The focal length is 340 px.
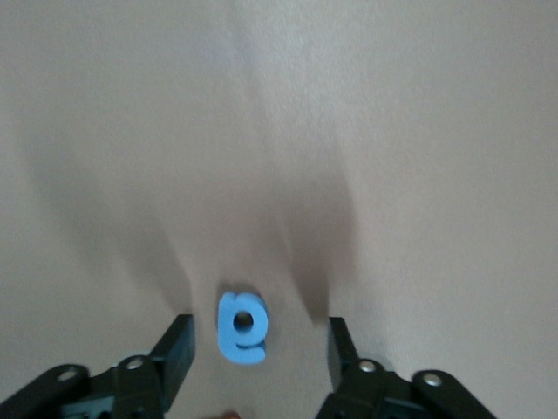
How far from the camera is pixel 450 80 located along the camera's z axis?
0.493 feet

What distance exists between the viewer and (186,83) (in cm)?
15.2

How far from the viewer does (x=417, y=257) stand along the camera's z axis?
0.162 meters

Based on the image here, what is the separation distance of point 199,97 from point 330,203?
7.8cm

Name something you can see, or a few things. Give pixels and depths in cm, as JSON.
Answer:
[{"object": "blue letter", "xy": [241, 326], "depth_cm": 16.7}]

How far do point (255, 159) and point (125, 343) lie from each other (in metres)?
0.114

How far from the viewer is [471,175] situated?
6.14 inches

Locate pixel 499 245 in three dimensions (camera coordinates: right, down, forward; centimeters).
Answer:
(10.4, 1.6, 16.0)

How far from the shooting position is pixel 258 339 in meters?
0.161

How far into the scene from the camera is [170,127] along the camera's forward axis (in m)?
0.155

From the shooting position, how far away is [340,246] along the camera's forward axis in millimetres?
162

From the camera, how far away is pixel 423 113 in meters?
0.153

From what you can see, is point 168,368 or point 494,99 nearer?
point 168,368

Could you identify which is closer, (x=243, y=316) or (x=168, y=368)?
(x=168, y=368)

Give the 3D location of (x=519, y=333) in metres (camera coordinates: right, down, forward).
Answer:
(0.118, 0.059, 0.166)

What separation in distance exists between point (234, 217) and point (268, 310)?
0.049m

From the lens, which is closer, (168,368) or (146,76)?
(168,368)

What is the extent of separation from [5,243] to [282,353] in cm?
14.7
